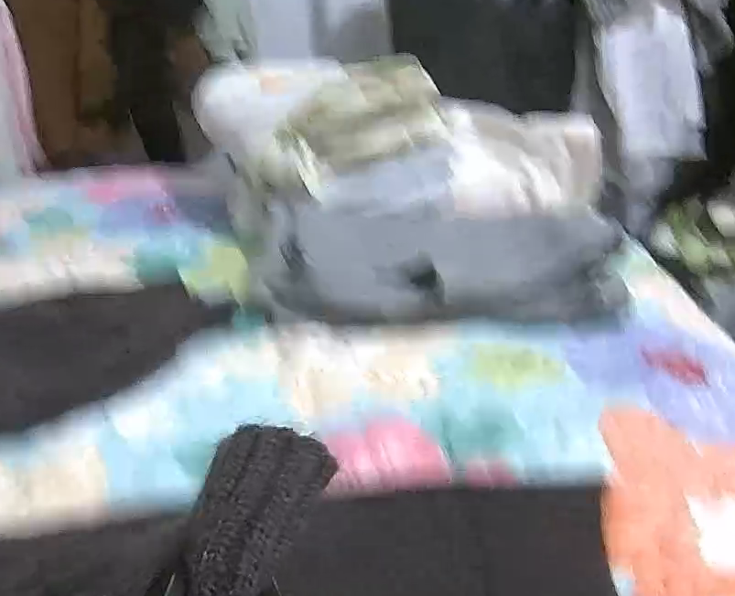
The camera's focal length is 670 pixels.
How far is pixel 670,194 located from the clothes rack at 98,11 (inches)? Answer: 45.0 in
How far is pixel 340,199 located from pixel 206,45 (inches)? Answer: 25.6 in
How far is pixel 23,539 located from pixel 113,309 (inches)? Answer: 8.6 in
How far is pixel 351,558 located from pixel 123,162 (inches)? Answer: 42.1 in
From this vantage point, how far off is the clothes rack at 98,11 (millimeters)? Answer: 1056 mm
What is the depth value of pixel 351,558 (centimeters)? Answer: 25.4 cm
